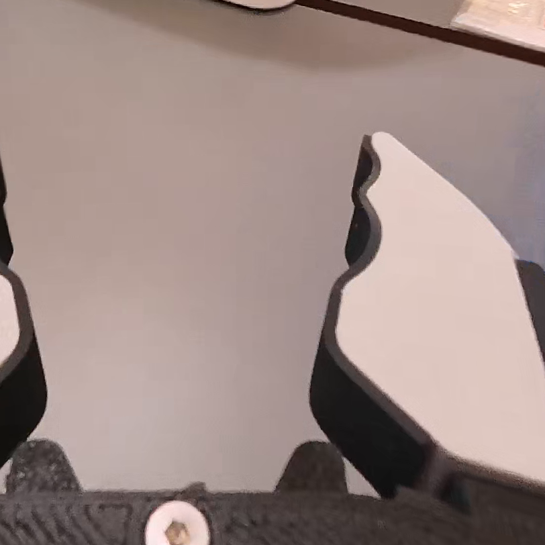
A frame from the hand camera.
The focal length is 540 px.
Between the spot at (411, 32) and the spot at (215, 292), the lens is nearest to the spot at (215, 292).
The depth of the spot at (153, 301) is 266mm.
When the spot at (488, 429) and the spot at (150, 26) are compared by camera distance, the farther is the spot at (150, 26).
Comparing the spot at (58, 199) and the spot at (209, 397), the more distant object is the spot at (58, 199).
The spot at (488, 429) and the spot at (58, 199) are 272mm apart.
